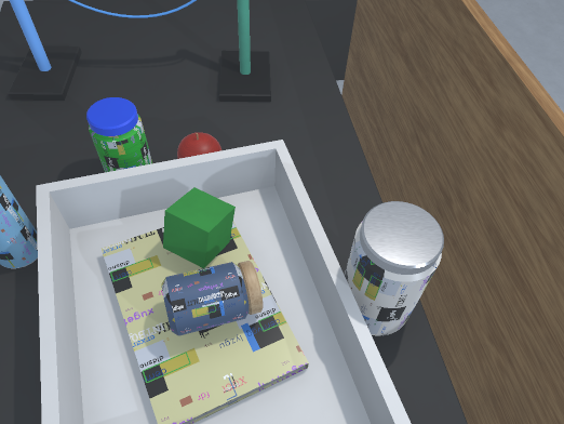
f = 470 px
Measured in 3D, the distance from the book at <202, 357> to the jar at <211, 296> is 7.2 cm.
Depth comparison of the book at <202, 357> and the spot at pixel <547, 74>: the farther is the spot at pixel <547, 74>.
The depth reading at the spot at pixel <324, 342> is 52.3 cm.
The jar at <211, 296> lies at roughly 47.0 cm from the camera.
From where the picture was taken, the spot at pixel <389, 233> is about 44.2 cm away.
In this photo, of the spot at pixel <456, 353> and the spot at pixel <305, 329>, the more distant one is the spot at pixel <456, 353>.
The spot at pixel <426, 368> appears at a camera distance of 51.1 cm.
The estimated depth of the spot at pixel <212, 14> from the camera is 94.2 cm.
